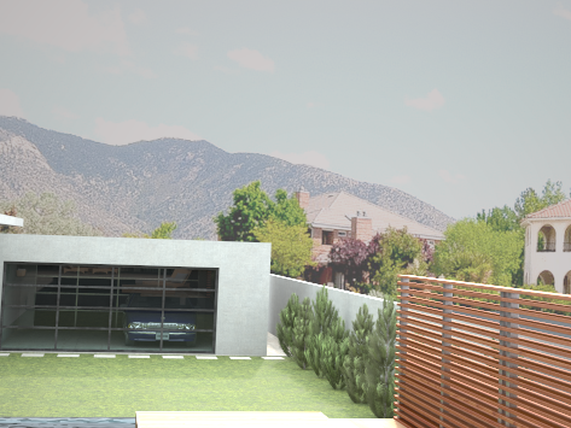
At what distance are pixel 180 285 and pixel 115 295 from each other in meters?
1.59

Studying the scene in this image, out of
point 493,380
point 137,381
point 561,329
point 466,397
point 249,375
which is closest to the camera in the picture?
point 561,329

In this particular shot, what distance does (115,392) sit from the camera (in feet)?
63.2

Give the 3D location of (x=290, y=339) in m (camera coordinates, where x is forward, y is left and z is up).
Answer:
(25.45, -0.13, -2.95)

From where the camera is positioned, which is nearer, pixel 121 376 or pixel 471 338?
pixel 471 338

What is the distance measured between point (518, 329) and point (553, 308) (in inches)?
34.7

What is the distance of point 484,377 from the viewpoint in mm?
10050

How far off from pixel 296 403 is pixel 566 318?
10.8 m

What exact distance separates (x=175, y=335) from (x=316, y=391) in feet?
23.3

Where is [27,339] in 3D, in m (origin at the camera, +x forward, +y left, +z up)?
(25.99, 6.14, -2.97)

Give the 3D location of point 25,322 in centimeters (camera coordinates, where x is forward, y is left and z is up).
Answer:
(2600, 618, -257)

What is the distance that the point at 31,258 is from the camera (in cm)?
2591

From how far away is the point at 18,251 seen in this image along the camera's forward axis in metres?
25.9

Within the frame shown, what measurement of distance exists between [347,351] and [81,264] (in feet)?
27.5

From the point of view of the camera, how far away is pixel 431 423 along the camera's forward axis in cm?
1161

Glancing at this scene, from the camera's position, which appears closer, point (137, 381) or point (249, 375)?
point (137, 381)

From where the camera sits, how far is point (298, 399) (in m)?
19.0

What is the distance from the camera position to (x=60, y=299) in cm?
2614

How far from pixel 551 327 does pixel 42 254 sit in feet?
63.0

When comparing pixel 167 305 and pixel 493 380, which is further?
pixel 167 305

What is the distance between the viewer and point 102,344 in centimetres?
2626

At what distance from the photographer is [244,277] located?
87.5 feet

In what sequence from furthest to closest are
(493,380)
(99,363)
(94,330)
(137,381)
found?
(94,330) > (99,363) > (137,381) > (493,380)
